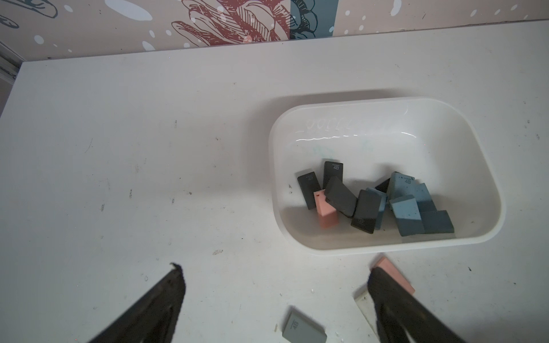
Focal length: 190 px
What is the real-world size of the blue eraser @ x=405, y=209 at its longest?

Roughly 4.6 cm

